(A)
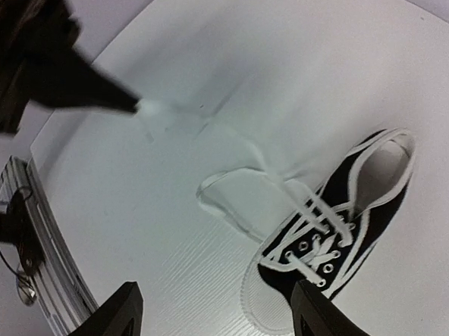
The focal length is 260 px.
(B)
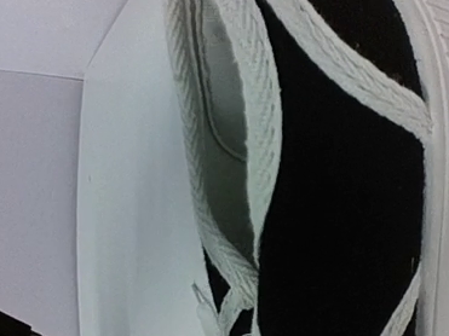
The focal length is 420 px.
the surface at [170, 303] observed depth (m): 0.289
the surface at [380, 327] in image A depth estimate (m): 0.208
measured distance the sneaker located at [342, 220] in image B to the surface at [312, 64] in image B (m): 0.032
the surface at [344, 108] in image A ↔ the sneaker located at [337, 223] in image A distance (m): 0.162
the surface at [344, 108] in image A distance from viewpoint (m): 0.291
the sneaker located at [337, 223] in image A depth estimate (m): 0.193
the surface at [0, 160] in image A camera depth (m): 0.481
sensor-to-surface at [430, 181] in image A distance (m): 0.232
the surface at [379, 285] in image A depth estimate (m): 0.224
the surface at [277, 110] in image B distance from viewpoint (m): 0.081
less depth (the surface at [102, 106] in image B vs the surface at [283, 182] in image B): surface at [283, 182] in image B
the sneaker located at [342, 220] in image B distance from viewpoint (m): 0.081
